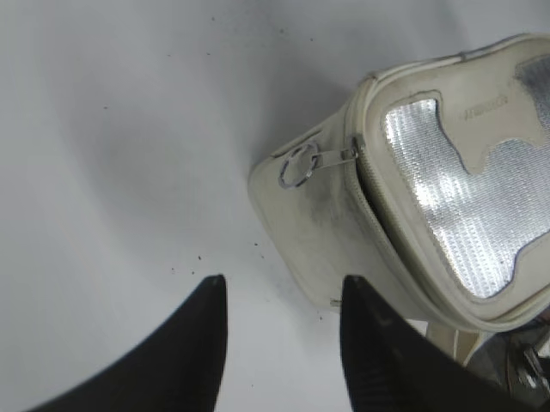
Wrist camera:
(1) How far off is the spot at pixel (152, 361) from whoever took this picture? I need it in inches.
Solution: Approximately 3.0 in.
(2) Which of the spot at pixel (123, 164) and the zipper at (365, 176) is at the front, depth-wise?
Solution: The zipper at (365, 176), by the look of it.
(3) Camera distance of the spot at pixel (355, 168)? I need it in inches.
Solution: Estimated at 8.1 in.
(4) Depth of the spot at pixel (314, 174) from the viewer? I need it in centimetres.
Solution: Roughly 23.3 cm.
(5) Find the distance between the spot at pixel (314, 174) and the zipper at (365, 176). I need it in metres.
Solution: It's about 0.036 m.
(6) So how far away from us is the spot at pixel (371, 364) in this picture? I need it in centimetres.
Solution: Close to 8.9 cm.
